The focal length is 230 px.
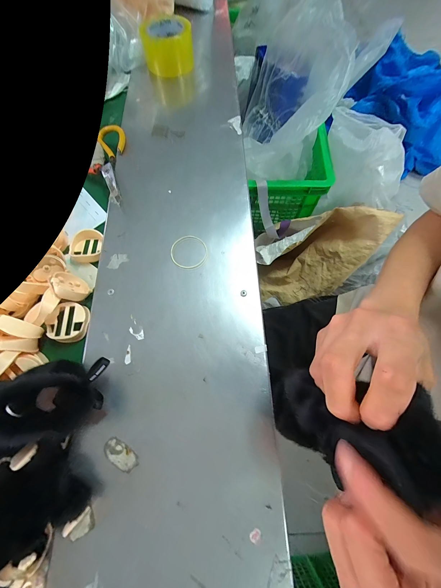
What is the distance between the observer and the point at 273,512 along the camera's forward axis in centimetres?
23.9

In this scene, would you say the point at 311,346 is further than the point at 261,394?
Yes

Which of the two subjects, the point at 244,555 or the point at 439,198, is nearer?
the point at 244,555

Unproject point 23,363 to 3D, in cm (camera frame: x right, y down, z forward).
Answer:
(-24.2, 8.6, 27.8)

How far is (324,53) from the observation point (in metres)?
0.561

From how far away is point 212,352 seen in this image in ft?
0.978

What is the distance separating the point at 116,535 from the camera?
0.234 meters

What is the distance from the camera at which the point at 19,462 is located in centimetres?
22.3

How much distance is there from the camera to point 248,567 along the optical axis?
0.739 feet

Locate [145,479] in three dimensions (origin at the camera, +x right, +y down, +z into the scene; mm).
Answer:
(-83, 205, 251)

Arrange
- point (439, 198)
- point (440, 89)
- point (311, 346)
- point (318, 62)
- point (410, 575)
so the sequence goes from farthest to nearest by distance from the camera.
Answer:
1. point (440, 89)
2. point (318, 62)
3. point (311, 346)
4. point (439, 198)
5. point (410, 575)

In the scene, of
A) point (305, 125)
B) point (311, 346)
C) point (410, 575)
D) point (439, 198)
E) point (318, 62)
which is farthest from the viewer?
point (318, 62)

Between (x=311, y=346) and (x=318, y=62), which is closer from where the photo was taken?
(x=311, y=346)

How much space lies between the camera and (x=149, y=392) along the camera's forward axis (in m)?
0.280

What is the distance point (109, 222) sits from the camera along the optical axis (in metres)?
0.364

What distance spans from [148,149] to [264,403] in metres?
0.467

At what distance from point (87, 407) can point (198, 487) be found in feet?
0.490

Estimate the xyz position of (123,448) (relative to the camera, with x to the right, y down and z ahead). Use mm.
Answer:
(-112, 178, 260)

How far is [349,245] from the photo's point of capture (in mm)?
563

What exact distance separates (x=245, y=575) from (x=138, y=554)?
10.8 centimetres

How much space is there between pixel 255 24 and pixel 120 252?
100.7cm

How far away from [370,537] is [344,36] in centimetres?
85.4

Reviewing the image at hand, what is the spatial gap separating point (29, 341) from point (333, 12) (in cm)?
92.1
